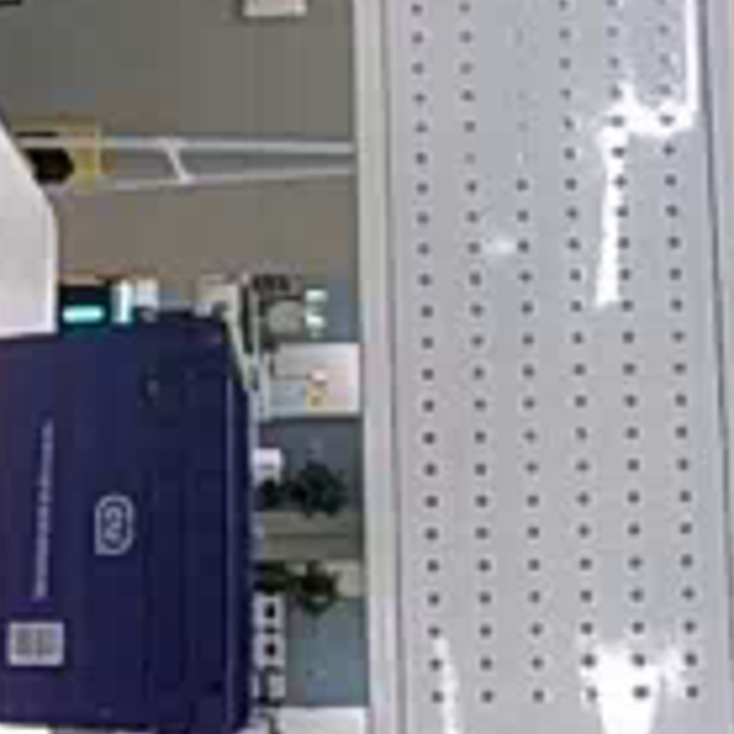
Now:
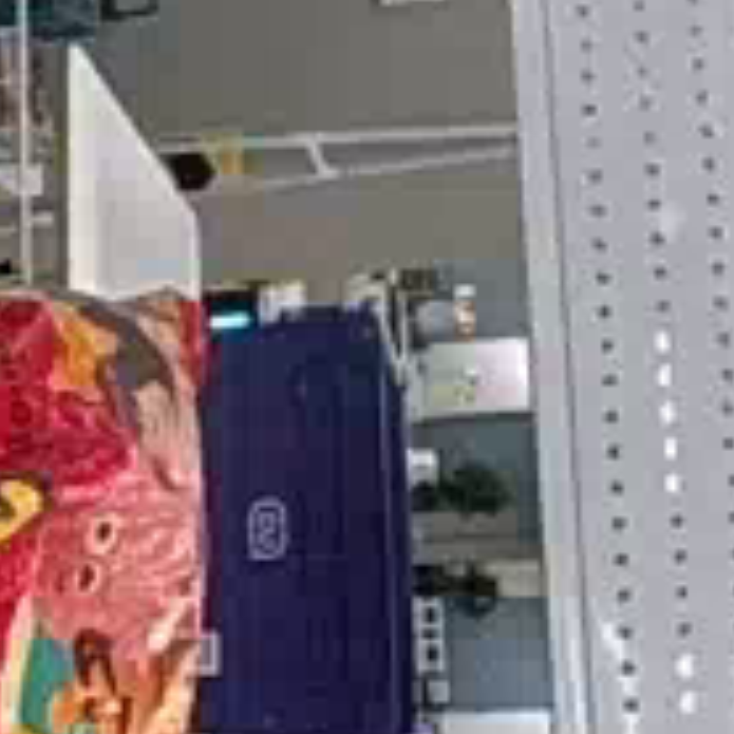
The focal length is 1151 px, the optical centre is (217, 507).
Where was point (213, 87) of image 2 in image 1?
[80, 85]
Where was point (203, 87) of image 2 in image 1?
[70, 84]
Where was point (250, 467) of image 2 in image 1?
[99, 463]
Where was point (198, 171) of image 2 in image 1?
[58, 165]
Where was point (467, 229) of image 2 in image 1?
[315, 237]
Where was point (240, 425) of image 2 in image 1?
[90, 420]
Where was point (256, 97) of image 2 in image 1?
[122, 101]
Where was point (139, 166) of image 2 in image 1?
out of view
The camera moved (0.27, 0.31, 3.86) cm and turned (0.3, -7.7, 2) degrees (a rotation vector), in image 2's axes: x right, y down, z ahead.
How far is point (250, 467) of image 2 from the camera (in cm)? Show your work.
Same point in image 1: (99, 463)
Lens distortion: small
Corrected for the turn = (99, 463) rotated by (-0.3, 7.7, -2) degrees = (253, 471)
Parallax in y = 471 - 467 = 4 px, too small to triangulate
Estimated depth ≈ 140.4 cm
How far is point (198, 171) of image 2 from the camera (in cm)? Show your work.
Same point in image 1: (58, 165)
Lens distortion: small
Corrected for the turn = (58, 165) rotated by (-0.3, 7.7, -2) degrees = (202, 178)
Parallax in y = 178 - 171 = 7 px, too small to triangulate
Estimated depth ≈ 208.7 cm
